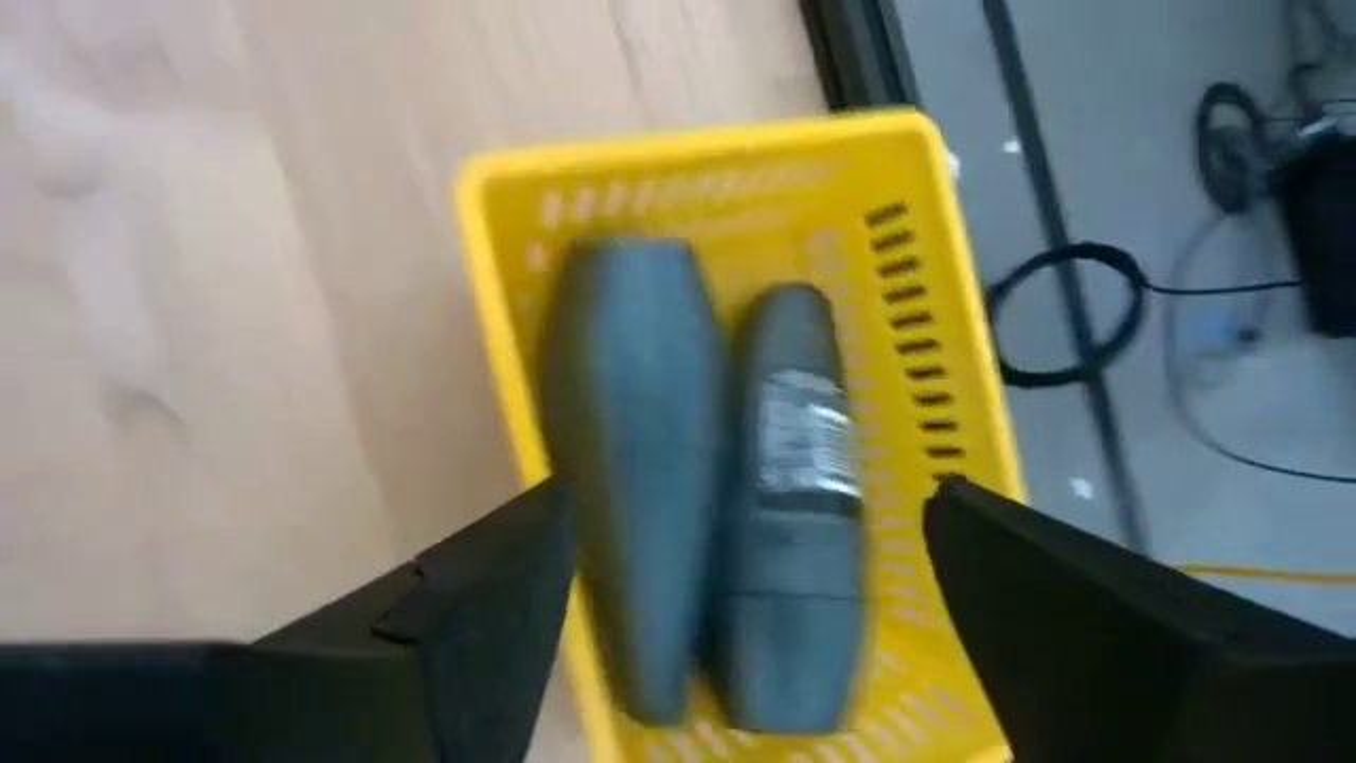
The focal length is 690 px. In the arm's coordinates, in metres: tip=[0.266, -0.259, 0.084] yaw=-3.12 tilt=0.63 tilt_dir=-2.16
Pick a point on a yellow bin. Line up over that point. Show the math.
Yellow bin: pixel (812, 200)
Going straight down, the gripper lands at: (665, 503)
Offset right in the picture ≈ 0.041 m
Offset up in the picture ≈ 0.073 m
Picture right, in the arm's axes = (cos(yaw), sin(yaw)) = (cos(-3.12), sin(-3.12)) = (-1.000, -0.022)
Picture up, in the arm's axes = (-sin(yaw), cos(yaw)) = (0.022, -1.000)
Move = offset right × picture right + offset up × picture up = 0.041 × (-1.000, -0.022) + 0.073 × (0.022, -1.000) = (-0.039, -0.074) m
New position = tip + move = (0.266, -0.259) + (-0.039, -0.074) = (0.227, -0.333) m
Distance to move = √((-0.039)² + (-0.074)²) = 0.084 m
Lined up before the move (within 0.02 m)? 0.084 ≥ 0.02, so no
